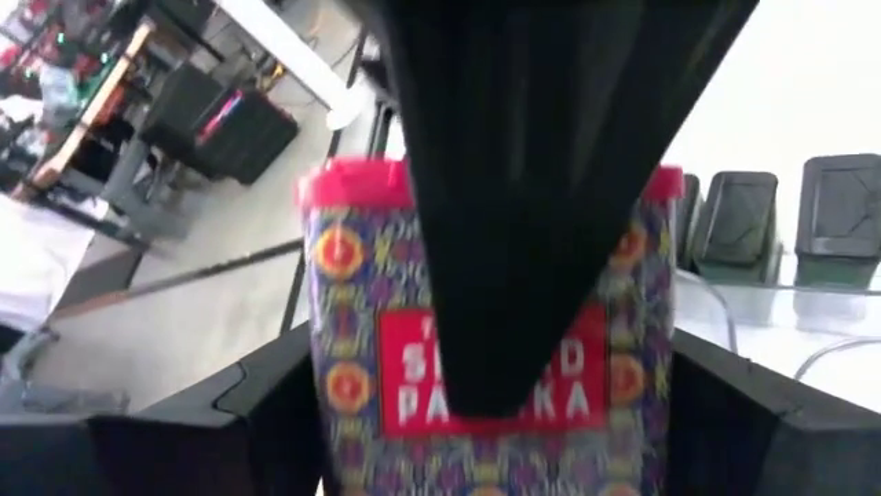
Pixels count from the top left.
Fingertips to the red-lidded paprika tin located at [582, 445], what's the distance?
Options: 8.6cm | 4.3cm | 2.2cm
4.3cm
